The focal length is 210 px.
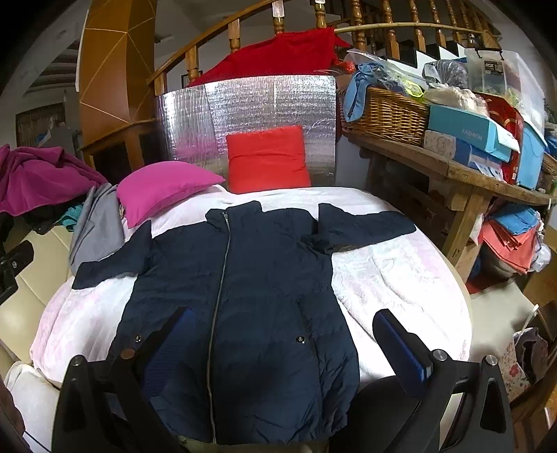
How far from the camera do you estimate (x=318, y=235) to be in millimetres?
481

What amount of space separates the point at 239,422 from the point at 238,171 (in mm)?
996

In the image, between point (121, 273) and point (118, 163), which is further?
point (118, 163)

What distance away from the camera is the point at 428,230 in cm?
77.8

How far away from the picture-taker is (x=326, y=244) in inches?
18.26

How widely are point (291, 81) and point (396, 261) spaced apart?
0.987 m

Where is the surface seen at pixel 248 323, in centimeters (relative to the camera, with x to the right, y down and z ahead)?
(-5.6, 13.5, 33.9)

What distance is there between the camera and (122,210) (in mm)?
675

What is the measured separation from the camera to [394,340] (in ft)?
0.269

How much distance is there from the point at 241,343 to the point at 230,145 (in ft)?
3.329

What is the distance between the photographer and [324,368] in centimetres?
26.0

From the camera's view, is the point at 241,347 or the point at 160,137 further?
the point at 160,137

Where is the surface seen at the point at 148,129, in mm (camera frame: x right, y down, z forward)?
(-726, -624, 883)

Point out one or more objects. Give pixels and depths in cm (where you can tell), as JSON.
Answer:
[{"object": "navy quilted jacket", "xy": [244, 296], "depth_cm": 39.0}, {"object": "cluttered wooden bench", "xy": [470, 174]}, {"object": "pink cushion", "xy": [164, 185], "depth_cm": 65.2}, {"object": "pale pink blanket", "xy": [400, 272], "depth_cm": 43.7}]

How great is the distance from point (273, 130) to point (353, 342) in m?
1.055

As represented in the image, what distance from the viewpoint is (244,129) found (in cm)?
103.0

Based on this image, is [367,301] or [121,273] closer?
[367,301]

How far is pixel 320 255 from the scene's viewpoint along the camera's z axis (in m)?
0.471
